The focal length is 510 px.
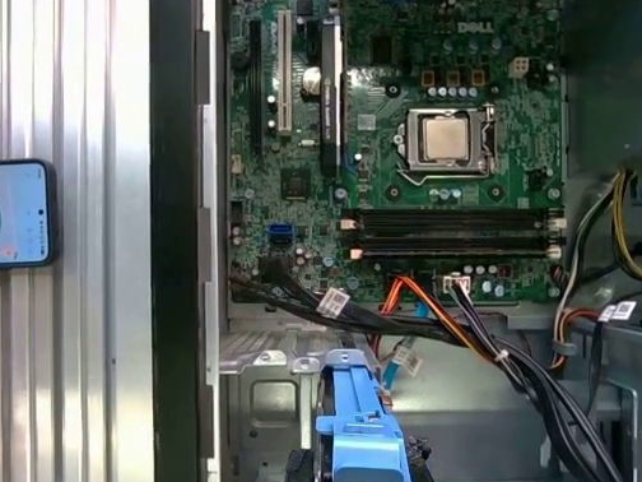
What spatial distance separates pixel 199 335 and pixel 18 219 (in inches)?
9.58

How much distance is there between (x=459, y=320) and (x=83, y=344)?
27.8 centimetres

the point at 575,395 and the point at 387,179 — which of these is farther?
the point at 387,179

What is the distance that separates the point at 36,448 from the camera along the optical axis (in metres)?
0.38

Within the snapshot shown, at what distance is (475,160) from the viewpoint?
0.37 metres

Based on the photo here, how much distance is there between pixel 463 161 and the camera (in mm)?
367

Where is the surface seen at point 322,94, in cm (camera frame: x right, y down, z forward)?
(0.1, -8.6, 30.6)

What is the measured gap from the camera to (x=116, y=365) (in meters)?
0.38

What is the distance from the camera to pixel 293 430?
37.5cm

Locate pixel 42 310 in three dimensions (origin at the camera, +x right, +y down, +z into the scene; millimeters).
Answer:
(-213, 53, 382)

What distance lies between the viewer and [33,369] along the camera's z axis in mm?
380

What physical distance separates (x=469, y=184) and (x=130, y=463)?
331 millimetres

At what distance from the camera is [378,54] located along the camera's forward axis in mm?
376

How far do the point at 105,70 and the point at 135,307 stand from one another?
0.18 metres

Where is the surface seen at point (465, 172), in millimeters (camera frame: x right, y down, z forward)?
(105, -49, 368)

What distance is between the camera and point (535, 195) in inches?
14.57

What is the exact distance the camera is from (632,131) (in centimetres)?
30.1

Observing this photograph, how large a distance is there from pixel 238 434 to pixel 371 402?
0.24 m

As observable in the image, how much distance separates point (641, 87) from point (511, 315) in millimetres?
172

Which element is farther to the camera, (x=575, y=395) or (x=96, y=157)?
(x=96, y=157)

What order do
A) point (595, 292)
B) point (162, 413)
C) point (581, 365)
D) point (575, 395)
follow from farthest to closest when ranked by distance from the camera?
point (595, 292) → point (581, 365) → point (575, 395) → point (162, 413)

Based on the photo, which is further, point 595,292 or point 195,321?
point 595,292

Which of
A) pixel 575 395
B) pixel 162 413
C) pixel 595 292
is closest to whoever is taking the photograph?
pixel 162 413
